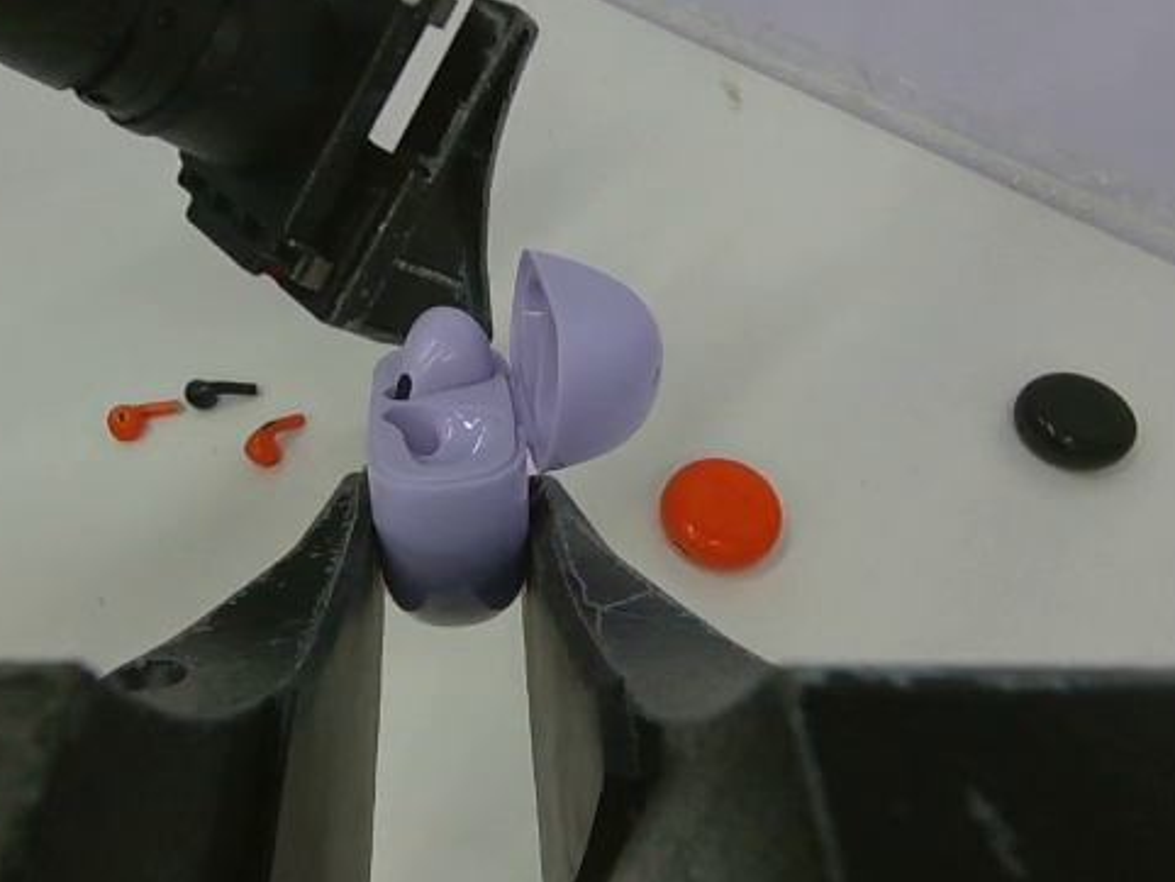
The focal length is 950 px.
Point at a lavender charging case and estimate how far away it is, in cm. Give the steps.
Pixel: (461, 420)
Opposite edges: (383, 568), (598, 273)
Span in pixels = √((598 − 383)² + (568 − 273)²) = 365 px
True span ≈ 4.7 cm
Distance from the camera = focal length × true span ÷ span in pixels = 950 × 4.7 ÷ 365 = 12.2 cm
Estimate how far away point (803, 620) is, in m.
0.374
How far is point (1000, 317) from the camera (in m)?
0.479
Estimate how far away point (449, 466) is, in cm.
11.8
